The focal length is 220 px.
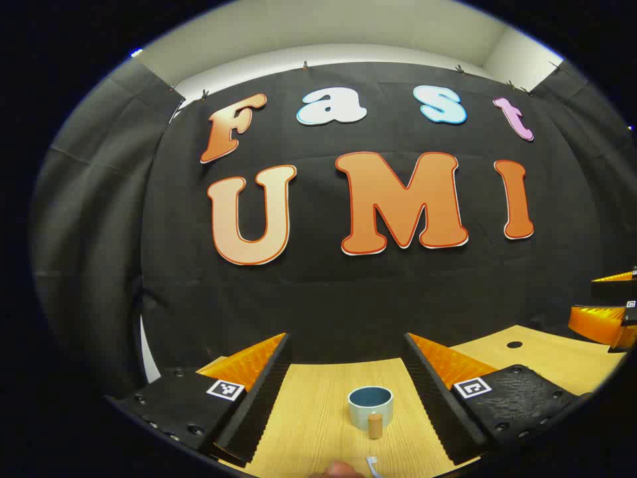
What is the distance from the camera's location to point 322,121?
1.980 feet

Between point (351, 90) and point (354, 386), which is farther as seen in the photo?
point (351, 90)

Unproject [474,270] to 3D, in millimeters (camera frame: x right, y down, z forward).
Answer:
(468, 108, 508)

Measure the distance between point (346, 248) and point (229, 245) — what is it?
356 mm

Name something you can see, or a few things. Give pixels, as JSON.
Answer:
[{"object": "cup", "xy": [370, 405]}, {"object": "wooden desktop", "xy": [312, 411]}, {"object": "toothbrush", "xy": [371, 463]}]

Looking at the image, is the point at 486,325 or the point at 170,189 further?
the point at 170,189

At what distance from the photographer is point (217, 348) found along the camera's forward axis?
61.3cm

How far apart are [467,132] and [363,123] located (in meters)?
0.37

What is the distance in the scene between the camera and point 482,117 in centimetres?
47.6

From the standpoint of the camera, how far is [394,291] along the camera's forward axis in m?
0.54

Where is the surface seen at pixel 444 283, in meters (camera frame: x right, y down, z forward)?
(0.361, 0.146, 0.524)

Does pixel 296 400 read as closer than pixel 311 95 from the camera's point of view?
Yes

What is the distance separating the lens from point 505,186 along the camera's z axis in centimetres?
46.7

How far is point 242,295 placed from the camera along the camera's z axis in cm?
60.4

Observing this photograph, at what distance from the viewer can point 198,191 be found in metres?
0.64

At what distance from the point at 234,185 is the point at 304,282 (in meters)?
0.41

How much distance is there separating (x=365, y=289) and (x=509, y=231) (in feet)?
1.65

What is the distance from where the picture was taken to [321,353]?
0.56 m
